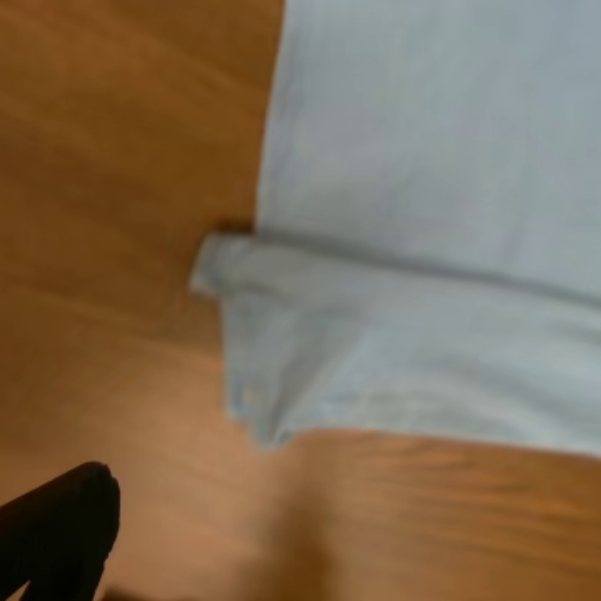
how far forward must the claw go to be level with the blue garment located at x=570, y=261 about 10.1in
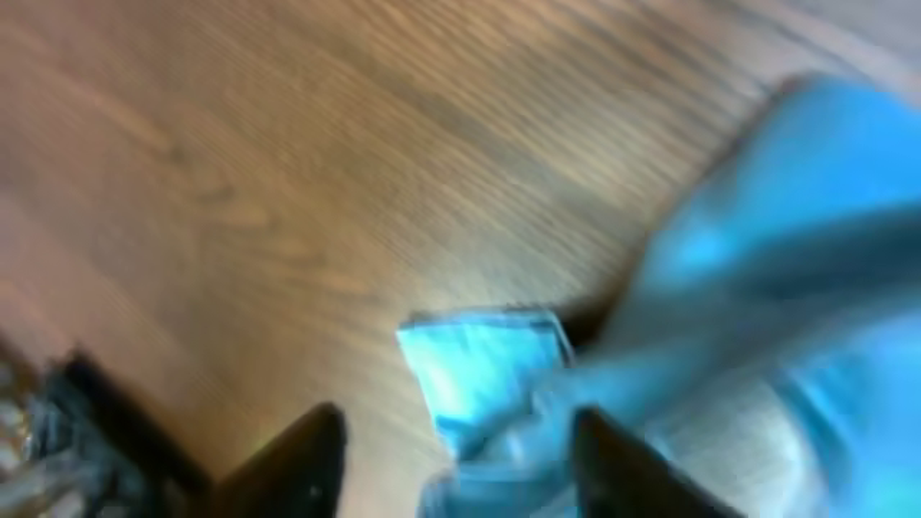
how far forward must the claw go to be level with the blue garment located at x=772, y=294 about 2.0in
